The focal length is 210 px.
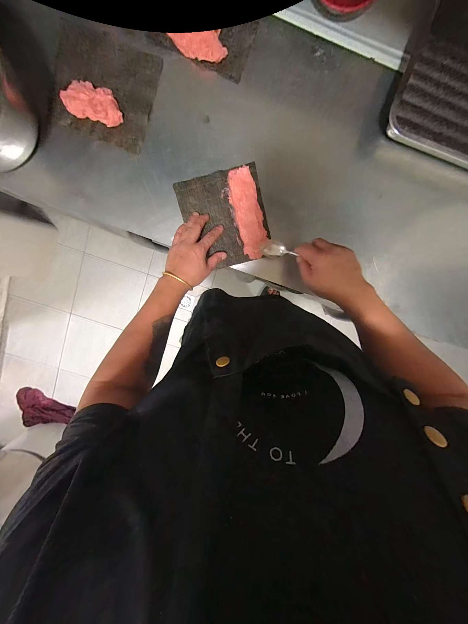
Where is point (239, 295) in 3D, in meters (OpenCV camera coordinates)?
(0.033, -0.100, 1.293)

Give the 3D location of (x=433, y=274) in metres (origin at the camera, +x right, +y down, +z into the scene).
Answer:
(0.481, -0.090, 0.507)

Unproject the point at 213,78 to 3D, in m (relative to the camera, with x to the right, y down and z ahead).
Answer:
(-0.041, -0.475, 0.426)

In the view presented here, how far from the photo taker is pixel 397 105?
39.4 cm

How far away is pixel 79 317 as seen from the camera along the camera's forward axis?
1328 mm

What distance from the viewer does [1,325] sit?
1.294 meters

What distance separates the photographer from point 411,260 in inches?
19.40

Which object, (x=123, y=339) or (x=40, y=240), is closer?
(x=123, y=339)

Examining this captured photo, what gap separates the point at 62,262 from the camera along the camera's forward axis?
4.220 feet

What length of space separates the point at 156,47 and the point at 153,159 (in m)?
0.196

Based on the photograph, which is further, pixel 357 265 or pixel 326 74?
pixel 326 74

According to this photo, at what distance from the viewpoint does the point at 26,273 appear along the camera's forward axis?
49.51 inches

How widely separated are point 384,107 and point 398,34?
0.136 m

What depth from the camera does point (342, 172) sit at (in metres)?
0.450

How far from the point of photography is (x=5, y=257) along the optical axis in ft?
3.861

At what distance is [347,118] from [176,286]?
487mm

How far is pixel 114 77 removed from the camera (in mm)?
422

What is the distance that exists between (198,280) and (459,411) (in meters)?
0.435

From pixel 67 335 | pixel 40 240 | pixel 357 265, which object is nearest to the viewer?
pixel 357 265

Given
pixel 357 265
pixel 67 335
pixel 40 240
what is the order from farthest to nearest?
pixel 67 335
pixel 40 240
pixel 357 265

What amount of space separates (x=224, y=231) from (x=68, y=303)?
51.62 inches

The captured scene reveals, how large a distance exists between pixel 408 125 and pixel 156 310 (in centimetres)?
60.6

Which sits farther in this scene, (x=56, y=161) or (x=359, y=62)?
(x=56, y=161)
